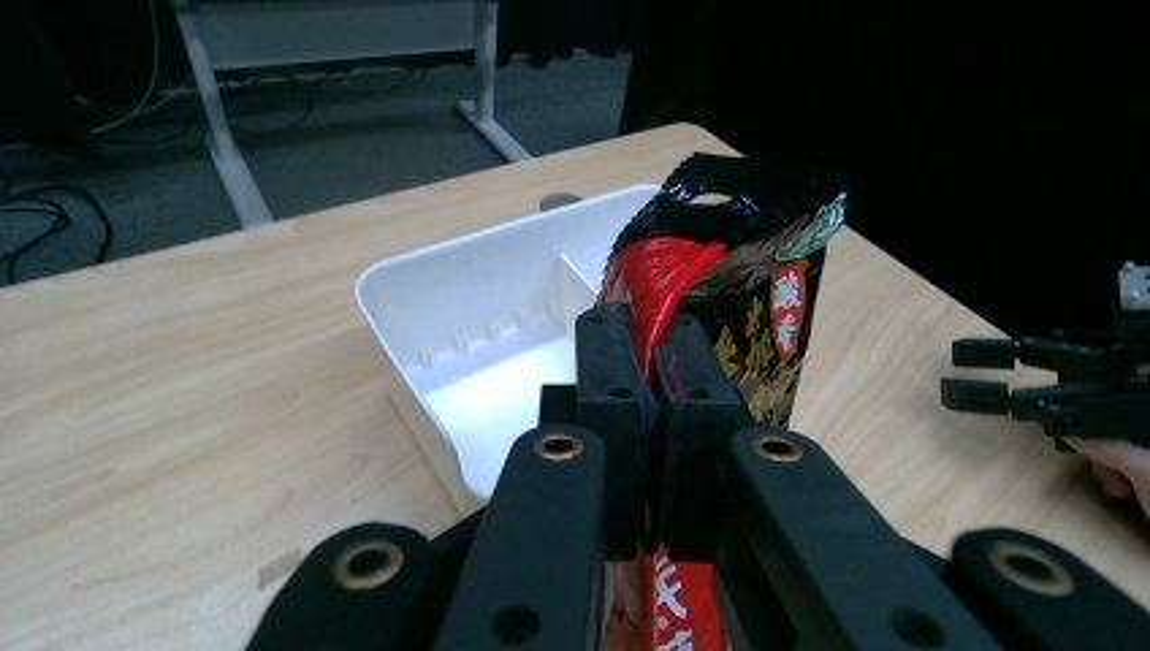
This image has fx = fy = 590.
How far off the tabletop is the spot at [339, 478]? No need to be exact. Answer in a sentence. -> It's 0.00 m up.
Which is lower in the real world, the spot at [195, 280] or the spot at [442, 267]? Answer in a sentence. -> The spot at [195, 280] is lower.
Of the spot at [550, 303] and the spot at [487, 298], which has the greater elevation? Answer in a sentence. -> The spot at [487, 298] is higher.
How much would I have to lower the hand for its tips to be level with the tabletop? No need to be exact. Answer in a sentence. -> I'd estimate 0.23 m.
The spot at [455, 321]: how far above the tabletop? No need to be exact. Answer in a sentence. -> It's 0.03 m up.
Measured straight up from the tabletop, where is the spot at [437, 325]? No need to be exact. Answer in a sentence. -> Its height is 0.04 m.
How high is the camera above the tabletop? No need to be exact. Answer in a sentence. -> The camera is at 0.32 m.
